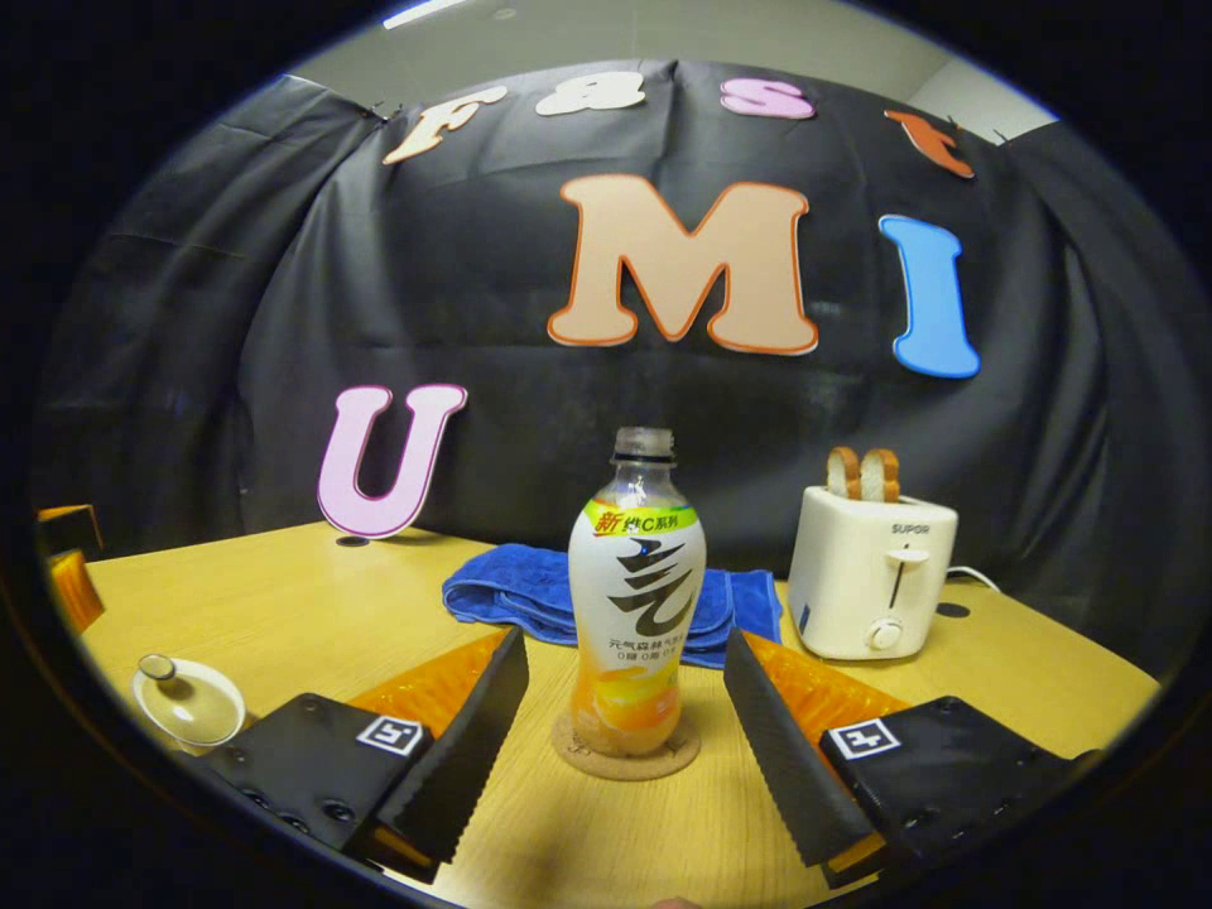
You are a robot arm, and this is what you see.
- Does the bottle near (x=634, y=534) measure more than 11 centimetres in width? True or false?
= False
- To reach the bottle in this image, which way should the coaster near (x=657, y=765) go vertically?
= up
